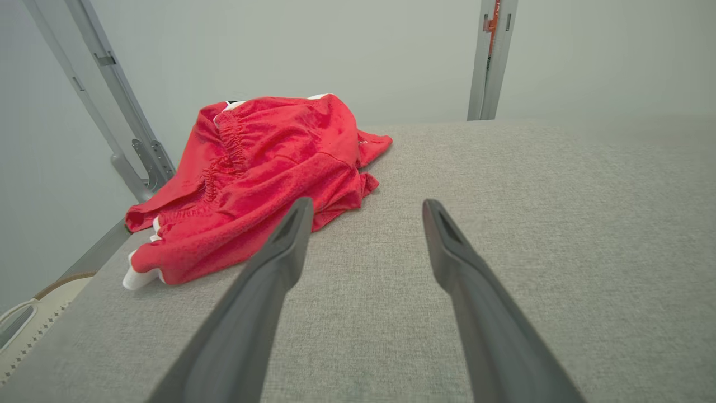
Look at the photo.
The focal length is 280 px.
(1) From the camera's point of view, is the garment located at (262,173) or the spot at pixel (136,212) farther away?
Solution: The spot at pixel (136,212).
(2) For the spot at pixel (363,143) and the spot at pixel (502,205), which is farther from the camera?
Solution: The spot at pixel (363,143).
(3) Is the spot at pixel (241,129) at less than 19 centimeters from the camera? Yes or no?
Solution: No.
(4) So how far away from us is the spot at pixel (242,37) in this picture? [centimeters]
Solution: Approximately 68.5 centimeters.
(5) Work out how far the spot at pixel (82,243) is from the camera's viewpoint. [centimeters]
Solution: Approximately 66.3 centimeters.
(6) Estimate the camera's range to the spot at pixel (78,191). [centimeters]
Solution: Approximately 66.1 centimeters.
(7) what's the real distance the garment located at (262,173) to the spot at pixel (242,37)
[centimeters]
Solution: Approximately 62.0 centimeters.
